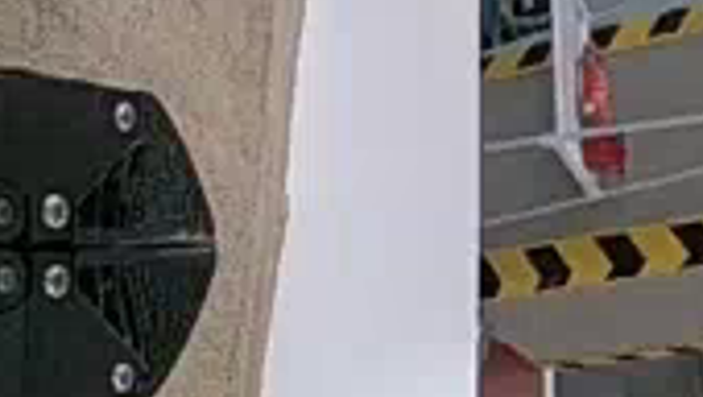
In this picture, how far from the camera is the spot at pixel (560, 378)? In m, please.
It's 3.279 metres away.

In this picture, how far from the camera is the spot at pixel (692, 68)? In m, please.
It's 2.207 metres away.

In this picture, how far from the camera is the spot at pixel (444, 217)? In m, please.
It's 0.438 metres away.

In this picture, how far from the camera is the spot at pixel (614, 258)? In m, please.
It's 2.138 metres away.

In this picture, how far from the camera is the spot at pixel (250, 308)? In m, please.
It's 0.281 metres away.

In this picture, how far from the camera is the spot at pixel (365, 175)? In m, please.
It's 0.379 metres away.

